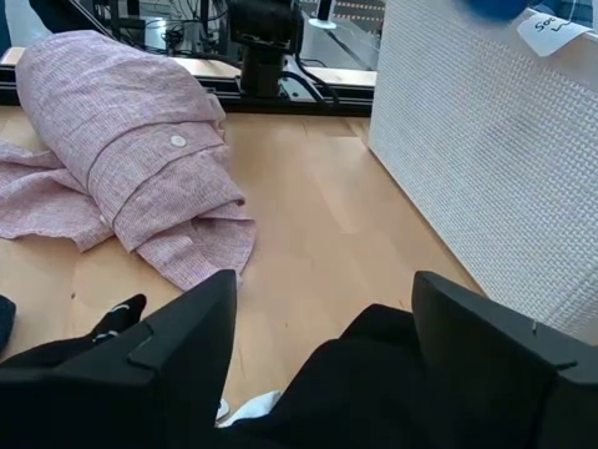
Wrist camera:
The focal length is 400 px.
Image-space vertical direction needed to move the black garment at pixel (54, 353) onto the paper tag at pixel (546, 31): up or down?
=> Up.
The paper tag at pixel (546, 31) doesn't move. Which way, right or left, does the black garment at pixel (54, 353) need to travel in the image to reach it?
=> Right.
